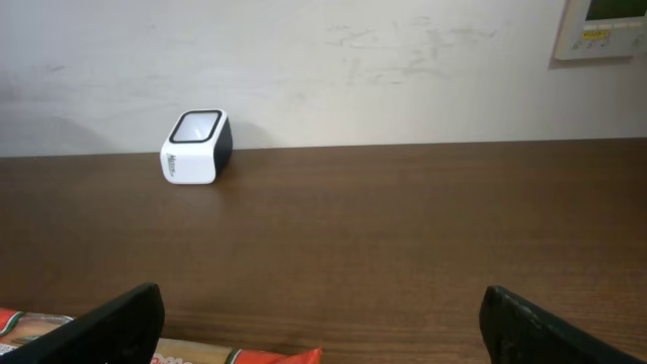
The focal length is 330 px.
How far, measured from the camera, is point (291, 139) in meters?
0.634

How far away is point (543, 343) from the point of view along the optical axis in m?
0.069

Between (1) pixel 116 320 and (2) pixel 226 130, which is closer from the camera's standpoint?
(1) pixel 116 320

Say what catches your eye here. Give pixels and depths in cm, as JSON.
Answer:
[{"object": "white wall", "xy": [405, 61], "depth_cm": 54.6}]

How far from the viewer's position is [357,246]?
1.226 ft

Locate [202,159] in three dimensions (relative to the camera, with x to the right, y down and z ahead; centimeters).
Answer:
(-18.3, -3.4, 50.8)

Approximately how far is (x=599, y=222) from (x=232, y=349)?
42.0cm

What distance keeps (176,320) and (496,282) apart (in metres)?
0.304

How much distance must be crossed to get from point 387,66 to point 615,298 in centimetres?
42.5

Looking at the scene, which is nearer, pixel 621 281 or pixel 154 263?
pixel 621 281

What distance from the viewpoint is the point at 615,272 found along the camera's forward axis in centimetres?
31.3

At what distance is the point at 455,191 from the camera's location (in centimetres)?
45.8

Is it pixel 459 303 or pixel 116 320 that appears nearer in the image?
pixel 116 320

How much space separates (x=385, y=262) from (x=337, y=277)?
0.055 meters

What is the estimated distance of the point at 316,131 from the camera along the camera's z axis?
62.2 cm

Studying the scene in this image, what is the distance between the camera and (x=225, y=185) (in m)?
0.526

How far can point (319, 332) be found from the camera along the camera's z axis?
0.279 meters

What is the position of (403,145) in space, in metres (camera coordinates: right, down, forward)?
(0.155, -0.067, 0.613)
